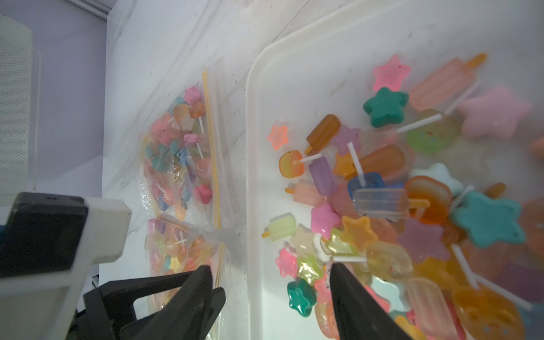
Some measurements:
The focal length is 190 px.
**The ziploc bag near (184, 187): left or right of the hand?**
left

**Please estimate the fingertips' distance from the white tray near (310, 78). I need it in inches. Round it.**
5

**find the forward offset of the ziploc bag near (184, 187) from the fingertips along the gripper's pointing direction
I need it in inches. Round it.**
6

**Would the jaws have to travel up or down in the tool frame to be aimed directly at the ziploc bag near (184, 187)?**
down

